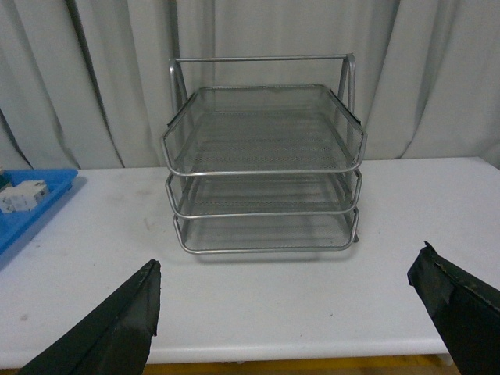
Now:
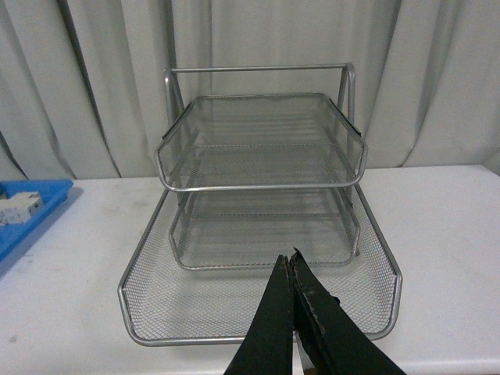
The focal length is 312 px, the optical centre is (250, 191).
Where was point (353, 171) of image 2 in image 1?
[352, 158]
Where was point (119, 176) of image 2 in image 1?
[123, 166]
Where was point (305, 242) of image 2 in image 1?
[306, 228]
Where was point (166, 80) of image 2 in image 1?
[171, 69]
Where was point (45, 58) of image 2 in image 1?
[51, 49]
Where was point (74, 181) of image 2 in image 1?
[79, 171]
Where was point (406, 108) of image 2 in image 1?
[405, 100]
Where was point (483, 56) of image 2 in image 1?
[481, 49]
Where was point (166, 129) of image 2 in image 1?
[169, 118]
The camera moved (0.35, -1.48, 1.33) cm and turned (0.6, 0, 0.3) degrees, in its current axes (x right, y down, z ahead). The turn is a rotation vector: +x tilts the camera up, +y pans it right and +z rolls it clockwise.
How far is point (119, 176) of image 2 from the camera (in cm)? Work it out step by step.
Same point in image 1: (123, 166)
Lens distortion: small
With the camera's turn undone = (123, 166) rotated by (-0.6, 0, -0.3) degrees = (123, 170)
Shift in y = 170 - 176 = -6 px, too small to triangulate
Depth by eye ≈ 73.1 cm
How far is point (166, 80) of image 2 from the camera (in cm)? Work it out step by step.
Same point in image 1: (171, 69)
Lens distortion: small
With the camera's turn undone = (171, 69) rotated by (-0.6, 0, -0.3) degrees = (171, 73)
Shift in y = 73 - 80 = -7 px, too small to triangulate
Depth by eye ≈ 55.2 cm
